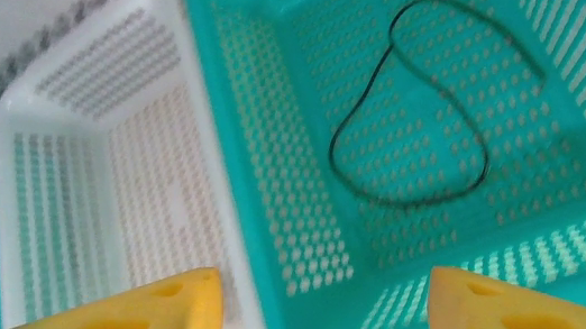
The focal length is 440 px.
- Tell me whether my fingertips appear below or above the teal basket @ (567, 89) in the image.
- below
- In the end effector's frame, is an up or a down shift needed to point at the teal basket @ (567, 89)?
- down
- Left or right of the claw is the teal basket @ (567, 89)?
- right
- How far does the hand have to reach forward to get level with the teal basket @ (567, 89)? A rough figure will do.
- approximately 22 cm
